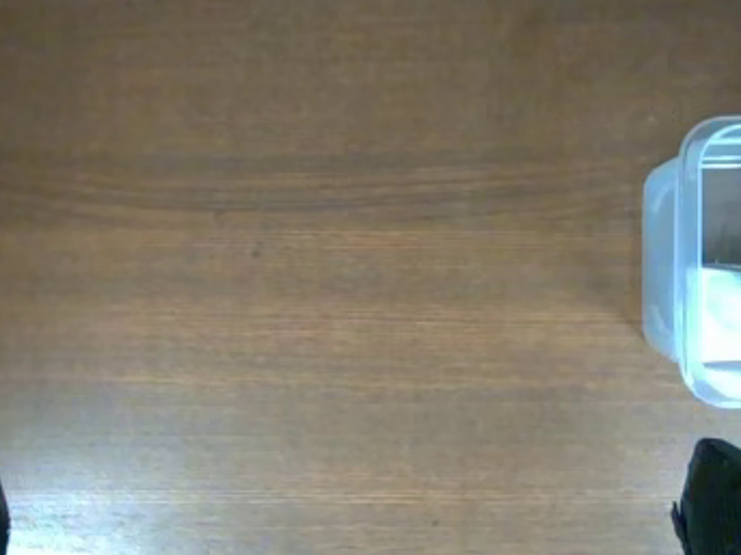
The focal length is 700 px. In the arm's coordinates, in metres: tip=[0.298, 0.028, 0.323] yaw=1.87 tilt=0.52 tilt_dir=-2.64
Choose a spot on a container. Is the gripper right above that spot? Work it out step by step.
Container: at (729, 199)
Spot straight below the gripper: (408, 319)
Gap right in the picture ≈ 0.187 m
Gap up in the picture ≈ 0.074 m
Picture right, in the arm's axes = (cos(yaw), sin(yaw)) = (cos(1.87), sin(1.87)) = (-0.295, 0.956)
Picture up, in the arm's axes = (-sin(yaw), cos(yaw)) = (-0.956, -0.295)
Move = gap right × picture right + gap up × picture up = 0.187 × (-0.295, 0.956) + 0.074 × (-0.956, -0.295) = (-0.126, 0.157) m
Target = tip + move = (0.298, 0.028) + (-0.126, 0.157) = (0.172, 0.185) m
Distance to move = √((-0.126)² + 0.157²) = 0.201 m
Lined up (within 0.02 m)? 0.201 ≥ 0.02, so no
